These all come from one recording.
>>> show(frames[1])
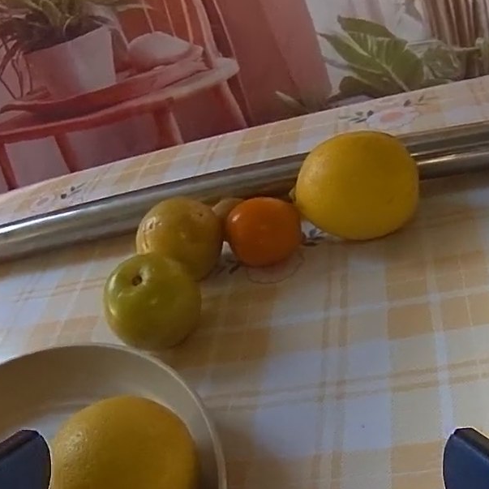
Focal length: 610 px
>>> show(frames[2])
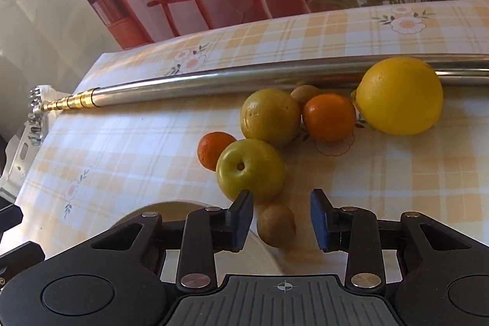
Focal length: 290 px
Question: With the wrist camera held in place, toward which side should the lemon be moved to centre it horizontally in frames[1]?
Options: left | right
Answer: right

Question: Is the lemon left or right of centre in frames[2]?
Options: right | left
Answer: right

